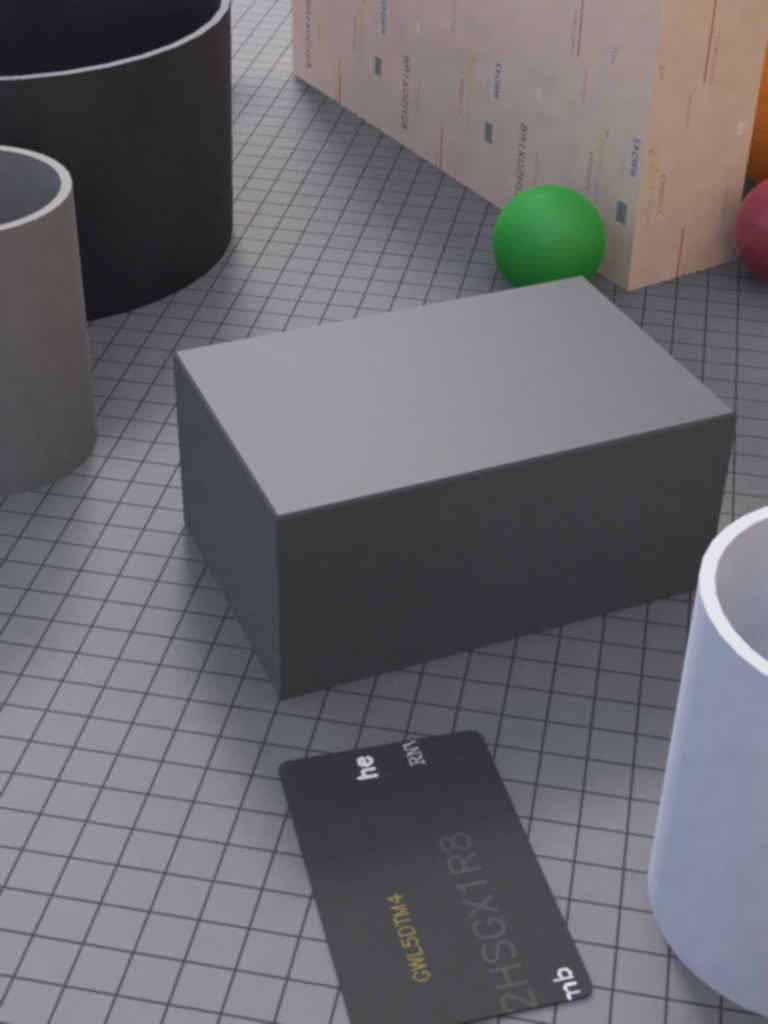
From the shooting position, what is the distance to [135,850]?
1.242 feet

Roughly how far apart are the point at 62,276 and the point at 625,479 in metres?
0.178

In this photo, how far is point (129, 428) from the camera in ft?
1.736

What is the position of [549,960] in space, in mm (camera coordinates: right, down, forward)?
(37, 100, 354)

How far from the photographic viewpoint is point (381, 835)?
0.383 metres

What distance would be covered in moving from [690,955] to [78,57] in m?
0.489

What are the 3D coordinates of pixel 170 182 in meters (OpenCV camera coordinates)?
(-0.078, -0.120, 0.580)

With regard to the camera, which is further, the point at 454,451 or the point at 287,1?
the point at 287,1

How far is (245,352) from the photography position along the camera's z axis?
450mm

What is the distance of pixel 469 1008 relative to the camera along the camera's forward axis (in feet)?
1.125

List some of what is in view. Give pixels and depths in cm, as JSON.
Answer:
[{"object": "mug", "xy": [41, 327], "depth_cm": 47.2}, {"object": "ball", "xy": [548, 237], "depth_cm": 57.9}]

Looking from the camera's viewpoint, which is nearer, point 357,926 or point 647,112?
point 357,926

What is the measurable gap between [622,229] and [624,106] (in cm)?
4.7

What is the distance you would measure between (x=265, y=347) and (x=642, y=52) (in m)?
0.205

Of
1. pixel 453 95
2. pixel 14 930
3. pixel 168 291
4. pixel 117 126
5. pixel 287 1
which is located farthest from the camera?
pixel 287 1

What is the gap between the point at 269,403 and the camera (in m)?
0.428

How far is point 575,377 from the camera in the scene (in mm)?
443

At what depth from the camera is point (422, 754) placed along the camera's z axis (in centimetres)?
40.6
